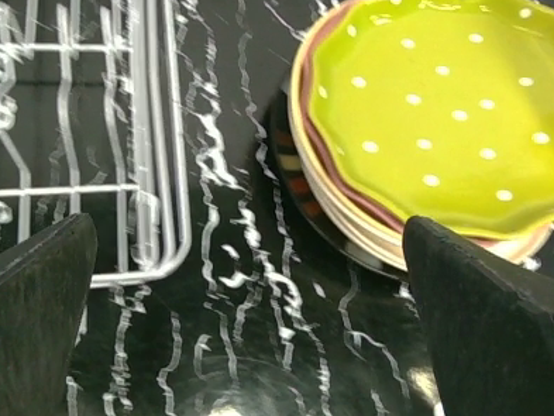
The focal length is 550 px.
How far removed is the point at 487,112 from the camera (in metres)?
0.368

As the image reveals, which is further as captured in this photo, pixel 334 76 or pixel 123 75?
pixel 123 75

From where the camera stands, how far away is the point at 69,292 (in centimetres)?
12.7

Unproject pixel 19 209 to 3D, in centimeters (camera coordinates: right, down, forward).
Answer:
(-17.2, 0.1, 36.1)

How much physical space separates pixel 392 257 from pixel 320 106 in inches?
4.39

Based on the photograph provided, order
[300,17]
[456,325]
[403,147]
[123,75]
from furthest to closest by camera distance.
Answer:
[300,17], [123,75], [403,147], [456,325]

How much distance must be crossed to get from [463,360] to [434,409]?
0.312 meters

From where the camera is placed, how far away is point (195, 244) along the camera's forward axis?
387 millimetres

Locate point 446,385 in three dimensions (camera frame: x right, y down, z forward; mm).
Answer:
(36, 38, 123)

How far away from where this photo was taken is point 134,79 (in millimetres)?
415

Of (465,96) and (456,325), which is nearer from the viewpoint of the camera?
(456,325)

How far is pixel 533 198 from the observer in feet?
1.144

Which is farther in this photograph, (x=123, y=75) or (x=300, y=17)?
(x=300, y=17)

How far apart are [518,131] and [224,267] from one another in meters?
0.218

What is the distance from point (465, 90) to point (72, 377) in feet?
1.029

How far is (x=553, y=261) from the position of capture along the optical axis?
0.464 metres

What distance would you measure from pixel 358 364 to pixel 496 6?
0.887 feet

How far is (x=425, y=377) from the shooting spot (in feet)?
1.317

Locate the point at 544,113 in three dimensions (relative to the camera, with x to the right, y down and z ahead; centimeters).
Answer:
(17.9, -6.4, 36.8)

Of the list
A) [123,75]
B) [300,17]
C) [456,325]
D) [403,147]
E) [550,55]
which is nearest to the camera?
[456,325]

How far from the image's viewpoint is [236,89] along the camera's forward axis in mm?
437

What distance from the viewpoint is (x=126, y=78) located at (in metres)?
0.414

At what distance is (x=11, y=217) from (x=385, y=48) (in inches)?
10.83
